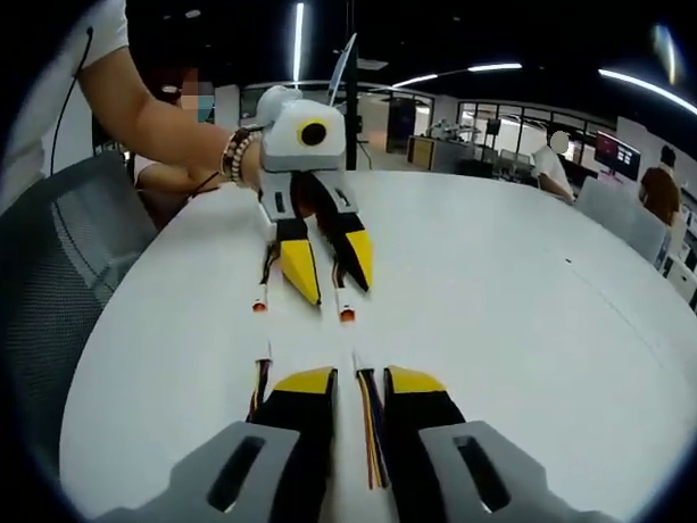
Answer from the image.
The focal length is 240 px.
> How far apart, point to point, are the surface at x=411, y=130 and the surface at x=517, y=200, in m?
5.773 m
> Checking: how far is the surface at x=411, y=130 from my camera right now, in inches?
206.2 in
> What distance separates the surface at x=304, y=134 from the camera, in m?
0.183 m
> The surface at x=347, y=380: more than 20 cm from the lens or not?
no
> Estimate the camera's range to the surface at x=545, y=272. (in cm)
22.6 cm
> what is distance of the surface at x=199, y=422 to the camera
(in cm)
9.1 cm
